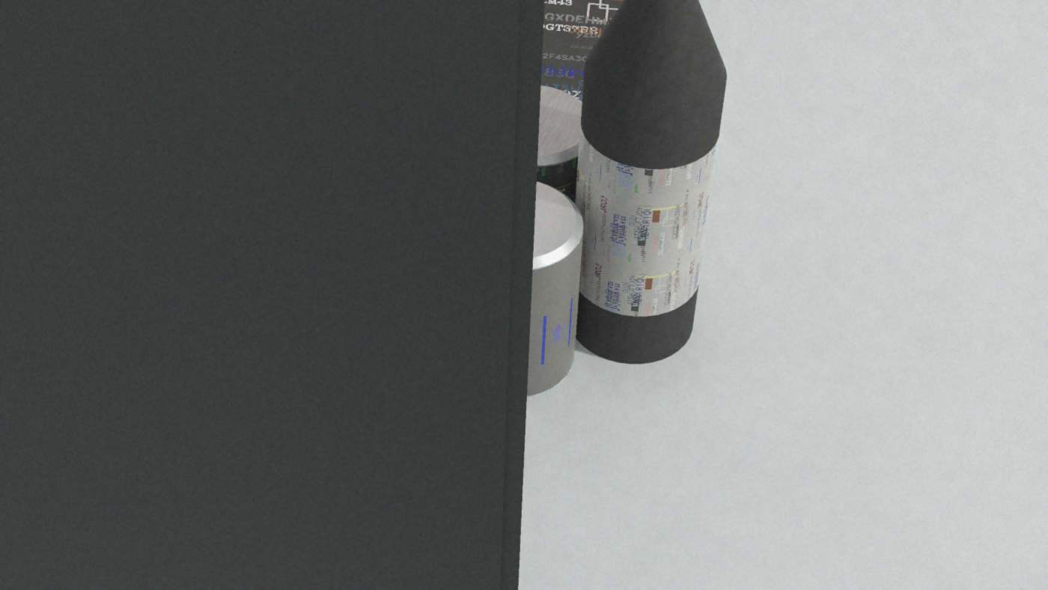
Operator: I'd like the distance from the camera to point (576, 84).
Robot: Close to 118.1 cm.
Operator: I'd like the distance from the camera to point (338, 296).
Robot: Close to 44.6 cm.
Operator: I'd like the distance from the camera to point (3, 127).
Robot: Close to 40.5 cm.
